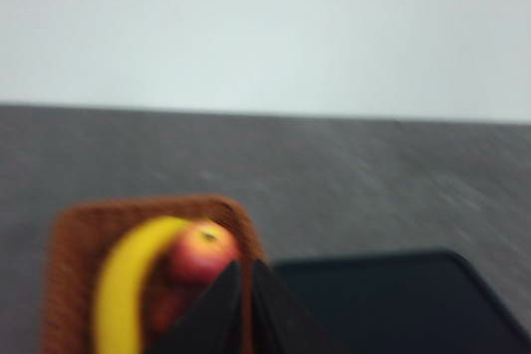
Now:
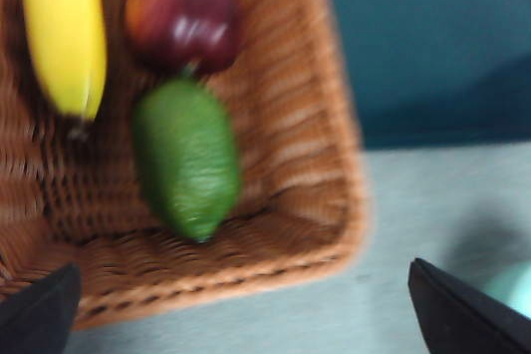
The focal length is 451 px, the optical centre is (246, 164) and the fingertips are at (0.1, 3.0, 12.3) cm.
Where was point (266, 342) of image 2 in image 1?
out of view
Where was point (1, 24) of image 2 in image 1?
[78, 346]
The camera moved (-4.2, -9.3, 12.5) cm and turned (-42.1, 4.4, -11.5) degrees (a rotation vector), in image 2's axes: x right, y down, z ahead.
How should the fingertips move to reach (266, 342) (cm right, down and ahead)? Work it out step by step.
In image 1: out of view, so can't triangulate
Depth ≈ 27.4 cm
Right of the camera = (x − centre x) × depth / focal length = (266 − 246) × 27.4 / 451 = 1.2 cm
Down from the camera = (y − centre y) × depth / focal length = (342 − 164) × 27.4 / 451 = 10.8 cm
Offset = (right, down, depth) − fingertips = (1.2, 10.8, 27.4) − (0.1, 3.0, 12.3) = (1.1, 7.8, 15.1) cm
Is that point where the fingertips would close? no
